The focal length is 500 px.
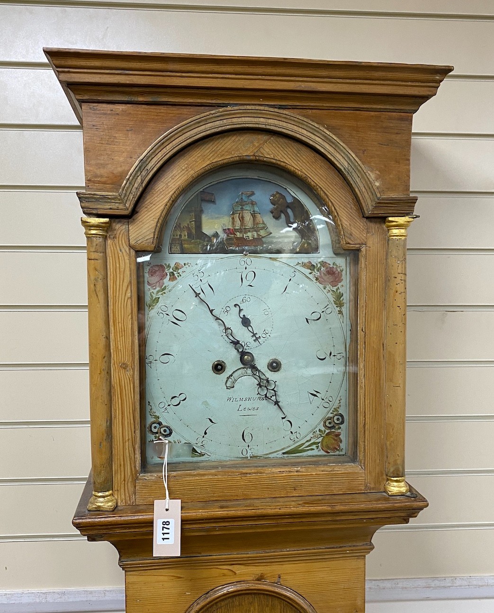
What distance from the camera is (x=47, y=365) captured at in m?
1.43

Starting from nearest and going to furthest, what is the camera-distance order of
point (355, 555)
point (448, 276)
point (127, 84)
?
point (127, 84) → point (355, 555) → point (448, 276)

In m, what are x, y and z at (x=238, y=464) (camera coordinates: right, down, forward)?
(-0.02, 0.32, 1.02)

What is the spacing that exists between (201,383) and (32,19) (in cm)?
112

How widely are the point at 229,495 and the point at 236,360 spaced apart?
0.89ft

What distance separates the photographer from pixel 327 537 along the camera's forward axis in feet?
3.49

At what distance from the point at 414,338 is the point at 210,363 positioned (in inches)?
29.8

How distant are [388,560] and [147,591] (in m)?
0.83

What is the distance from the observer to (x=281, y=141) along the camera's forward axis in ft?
3.23

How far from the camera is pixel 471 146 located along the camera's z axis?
1.49 meters

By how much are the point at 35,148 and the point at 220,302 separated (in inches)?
31.0

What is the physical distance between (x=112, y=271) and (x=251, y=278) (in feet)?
0.90

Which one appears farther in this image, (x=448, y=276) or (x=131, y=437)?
(x=448, y=276)

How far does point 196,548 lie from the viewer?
1.04 metres

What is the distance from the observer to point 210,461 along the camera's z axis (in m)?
1.02

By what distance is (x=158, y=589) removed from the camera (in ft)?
3.46

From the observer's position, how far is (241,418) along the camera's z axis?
103cm

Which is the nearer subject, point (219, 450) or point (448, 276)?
point (219, 450)

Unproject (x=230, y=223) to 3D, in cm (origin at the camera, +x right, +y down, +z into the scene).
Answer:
(-3, -17, 101)

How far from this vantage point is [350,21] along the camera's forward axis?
144 cm

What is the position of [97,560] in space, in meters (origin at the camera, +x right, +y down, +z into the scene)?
(-0.44, 0.75, 1.48)

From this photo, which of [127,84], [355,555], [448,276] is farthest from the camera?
[448,276]

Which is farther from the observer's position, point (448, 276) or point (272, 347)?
point (448, 276)
